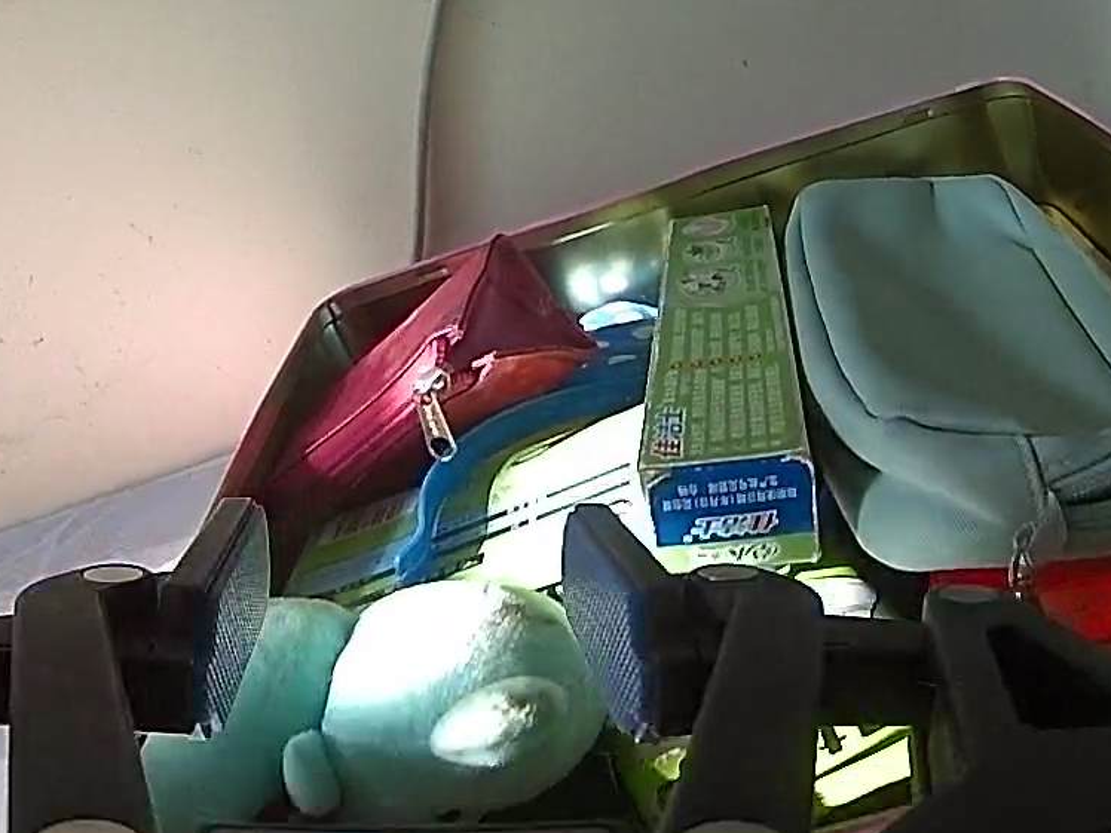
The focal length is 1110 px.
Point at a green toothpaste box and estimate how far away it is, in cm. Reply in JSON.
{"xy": [724, 458], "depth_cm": 23.8}
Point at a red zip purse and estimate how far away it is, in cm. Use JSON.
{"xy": [493, 337], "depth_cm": 33.3}
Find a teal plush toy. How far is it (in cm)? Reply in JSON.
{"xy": [452, 698], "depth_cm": 21.5}
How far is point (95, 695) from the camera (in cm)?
7.5
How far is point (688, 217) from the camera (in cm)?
42.4
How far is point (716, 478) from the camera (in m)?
0.238
